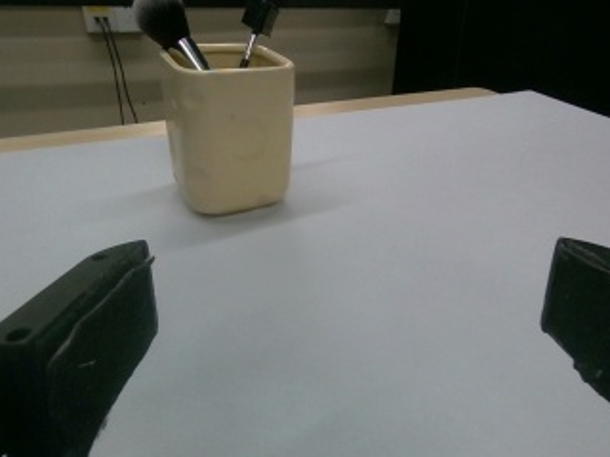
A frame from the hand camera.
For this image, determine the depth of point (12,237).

Roughly 11.1 in from the viewpoint.

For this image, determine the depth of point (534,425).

Roughly 7.5 in from the viewpoint.

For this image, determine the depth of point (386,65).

Roughly 74.1 in from the viewpoint.

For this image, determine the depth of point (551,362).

Roughly 8.7 in from the viewpoint.

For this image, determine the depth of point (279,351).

Roughly 8.5 in from the viewpoint.

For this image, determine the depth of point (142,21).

Roughly 10.9 in from the viewpoint.

